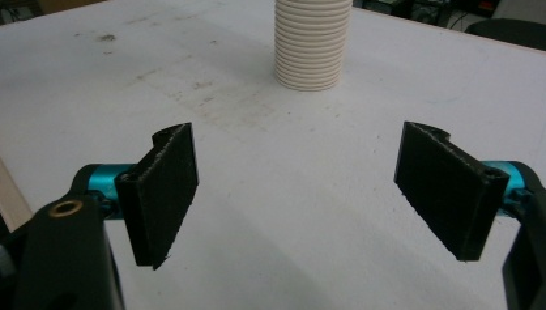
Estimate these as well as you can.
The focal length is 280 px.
Prompt: Estimate the true distance between the spot at pixel (145, 60) and the spot at pixel (305, 232). In mm, please.
Response: About 296 mm.

Prompt: Estimate the true distance between the spot at pixel (406, 213) and the spot at pixel (529, 107). In mm, please.
Response: About 194 mm.

Prompt: Estimate the true distance between the spot at pixel (502, 68) and the spot at pixel (382, 236). In mm, please.
Response: About 287 mm.

Prompt: Of the spot at pixel (406, 213) and the spot at pixel (145, 60), which sits deeper in the scene?
Response: The spot at pixel (145, 60).

Prompt: The spot at pixel (382, 236) — depth? In mm, please.
Response: About 171 mm.

Prompt: Which is the more distant of the spot at pixel (502, 68) and the spot at pixel (305, 232)?
Response: The spot at pixel (502, 68).

Prompt: Assess if the spot at pixel (529, 107) is at a larger distance from the camera than the spot at pixel (418, 144). Answer yes or no.
Response: Yes.

